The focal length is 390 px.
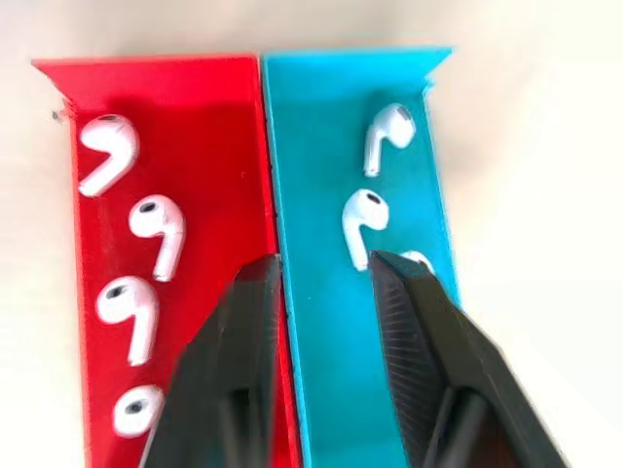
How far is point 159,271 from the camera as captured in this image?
0.168 metres

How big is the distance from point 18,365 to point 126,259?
0.064m

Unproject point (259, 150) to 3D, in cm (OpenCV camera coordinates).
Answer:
(-2.1, -3.9, 17.1)

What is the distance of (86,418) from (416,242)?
0.164 m

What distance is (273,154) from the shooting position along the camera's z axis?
16.7 cm

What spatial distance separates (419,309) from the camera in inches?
2.69

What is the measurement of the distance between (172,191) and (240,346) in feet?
0.429

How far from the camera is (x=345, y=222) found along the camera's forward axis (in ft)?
0.581

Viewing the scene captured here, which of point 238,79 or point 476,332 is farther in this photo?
point 238,79

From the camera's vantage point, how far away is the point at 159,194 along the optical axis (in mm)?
174

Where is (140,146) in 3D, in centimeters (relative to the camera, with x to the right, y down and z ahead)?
(-7.7, -4.2, 17.7)

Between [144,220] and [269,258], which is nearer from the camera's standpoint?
[269,258]

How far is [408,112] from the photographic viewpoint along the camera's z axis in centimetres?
18.7

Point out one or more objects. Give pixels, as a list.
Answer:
- red tray [224, 155]

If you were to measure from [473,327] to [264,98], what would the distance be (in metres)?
0.136

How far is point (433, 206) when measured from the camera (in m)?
0.188

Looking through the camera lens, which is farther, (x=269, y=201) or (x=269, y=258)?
(x=269, y=201)

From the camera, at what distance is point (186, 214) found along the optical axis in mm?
175
